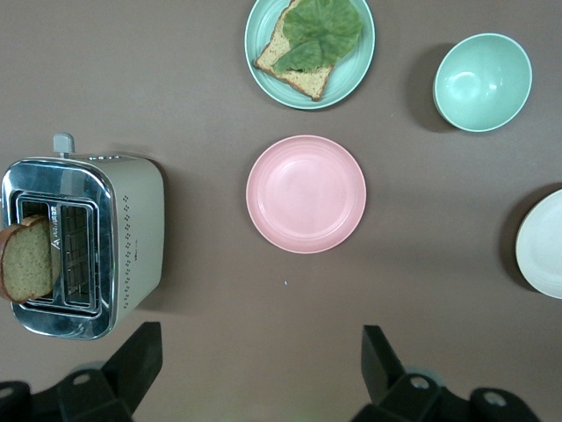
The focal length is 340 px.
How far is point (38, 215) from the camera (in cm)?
44.5
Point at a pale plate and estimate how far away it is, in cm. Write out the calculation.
Location: (539, 237)
Edge pixels: (538, 203), (538, 290)
Apparent size = 290 - 203 = 87 px
Actual size ≈ 14.9 cm
Distance = focal length · actual size / apparent size = 340 · 14.9 / 87 = 58.2 cm
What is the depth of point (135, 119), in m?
0.579
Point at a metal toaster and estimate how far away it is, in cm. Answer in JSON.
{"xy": [102, 201], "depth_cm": 43.2}
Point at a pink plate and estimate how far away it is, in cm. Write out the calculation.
Location: (305, 189)
Edge pixels: (246, 194), (365, 194)
Apparent size = 365 - 246 = 119 px
Actual size ≈ 20.2 cm
Distance = focal length · actual size / apparent size = 340 · 20.2 / 119 = 57.7 cm
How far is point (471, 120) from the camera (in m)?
0.525
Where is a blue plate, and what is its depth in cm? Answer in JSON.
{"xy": [349, 70], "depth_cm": 53.4}
